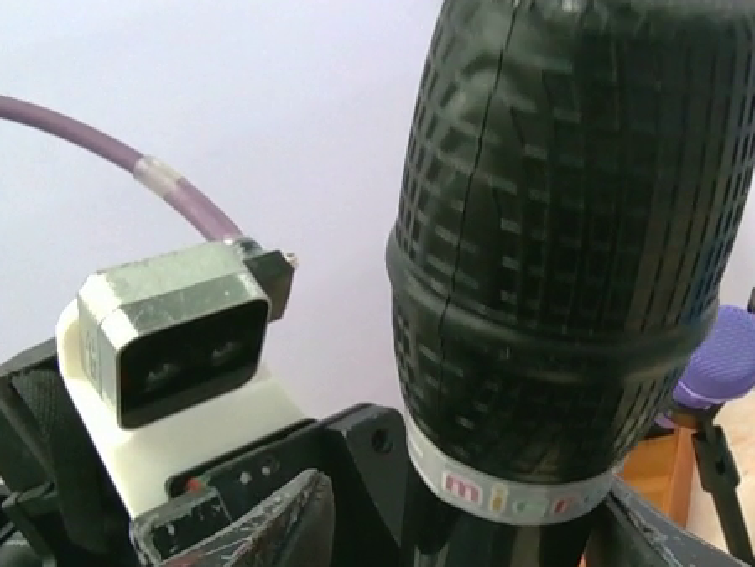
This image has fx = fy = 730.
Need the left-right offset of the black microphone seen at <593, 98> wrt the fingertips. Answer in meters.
Should be 0.015 meters to the right.
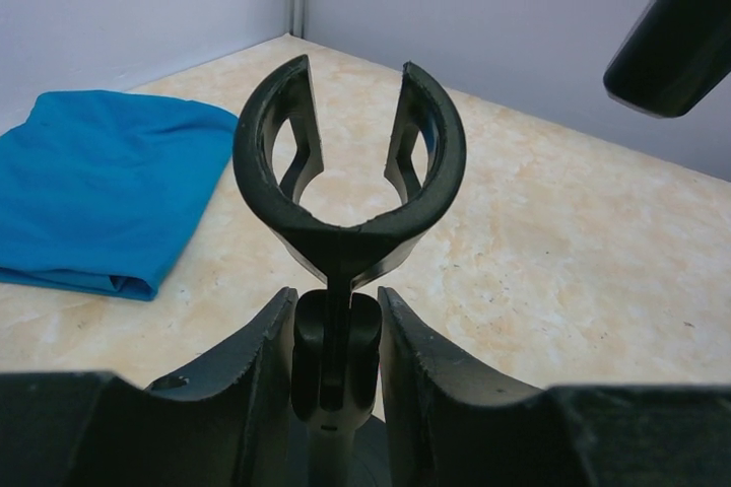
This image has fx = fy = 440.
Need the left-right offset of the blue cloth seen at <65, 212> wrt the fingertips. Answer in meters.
Should be 0.208 meters to the left.
